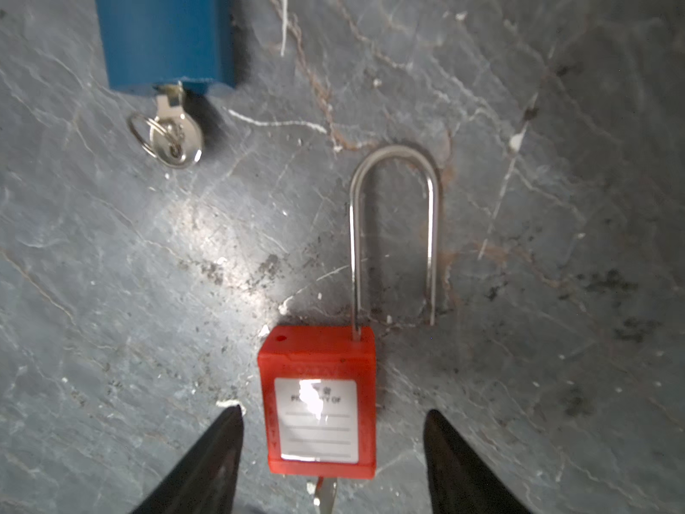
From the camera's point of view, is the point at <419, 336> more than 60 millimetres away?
yes

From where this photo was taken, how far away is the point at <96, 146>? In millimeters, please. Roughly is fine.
about 100 millimetres

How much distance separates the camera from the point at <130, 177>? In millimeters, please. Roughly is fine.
about 102 millimetres

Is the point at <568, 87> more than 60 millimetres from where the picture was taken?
yes

